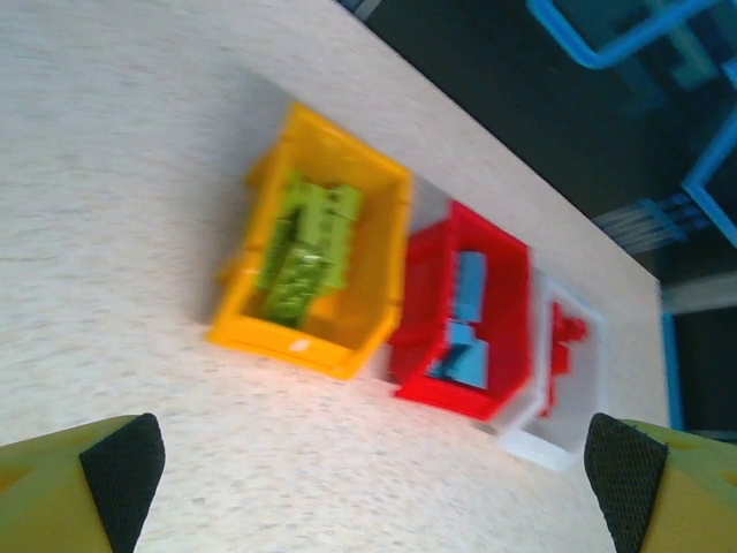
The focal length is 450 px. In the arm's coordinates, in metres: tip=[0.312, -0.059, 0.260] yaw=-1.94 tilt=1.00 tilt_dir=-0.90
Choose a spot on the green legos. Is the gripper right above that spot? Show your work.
Green legos: pixel (305, 248)
Spot straight below the gripper: (133, 432)
Error right in the picture ≈ 0.091 m
Error up in the picture ≈ 0.135 m
Picture right, in the arm's axes = (cos(yaw), sin(yaw)) = (cos(-1.94), sin(-1.94)) = (-0.361, -0.933)
Picture up, in the arm's axes = (-sin(yaw), cos(yaw)) = (0.933, -0.361)
Move = error right × picture right + error up × picture up = 0.091 × (-0.361, -0.933) + 0.135 × (0.933, -0.361) = (0.093, -0.134) m
Target = tip + move = (0.312, -0.059) + (0.093, -0.134) = (0.405, -0.193) m
Distance to move = √(0.093² + (-0.134)²) = 0.163 m
Lined up (within 0.02 m)? 0.163 ≥ 0.02, so no
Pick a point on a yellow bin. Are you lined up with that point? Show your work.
Yellow bin: pixel (287, 340)
Spot straight below the gripper: (133, 432)
Error right in the picture ≈ 0.084 m
Error up in the picture ≈ 0.063 m
Picture right, in the arm's axes = (cos(yaw), sin(yaw)) = (cos(-1.94), sin(-1.94)) = (-0.361, -0.933)
Picture up, in the arm's axes = (-sin(yaw), cos(yaw)) = (0.933, -0.361)
Move = error right × picture right + error up × picture up = 0.084 × (-0.361, -0.933) + 0.063 × (0.933, -0.361) = (0.028, -0.101) m
Target = tip + move = (0.312, -0.059) + (0.028, -0.101) = (0.340, -0.160) m
Distance to move = √(0.028² + (-0.101)²) = 0.105 m
Lined up (within 0.02 m)? 0.105 ≥ 0.02, so no
